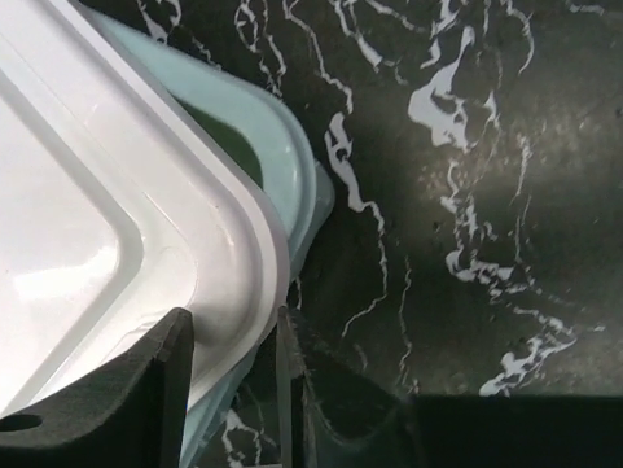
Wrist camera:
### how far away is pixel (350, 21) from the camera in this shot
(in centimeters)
29.7 centimeters.

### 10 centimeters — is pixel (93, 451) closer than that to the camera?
Yes.

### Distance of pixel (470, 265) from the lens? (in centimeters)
28.8 centimeters.

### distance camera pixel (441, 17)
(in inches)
11.2 inches.

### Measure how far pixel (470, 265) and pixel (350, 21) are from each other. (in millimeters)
139 millimeters.

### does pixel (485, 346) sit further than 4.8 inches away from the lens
Yes.

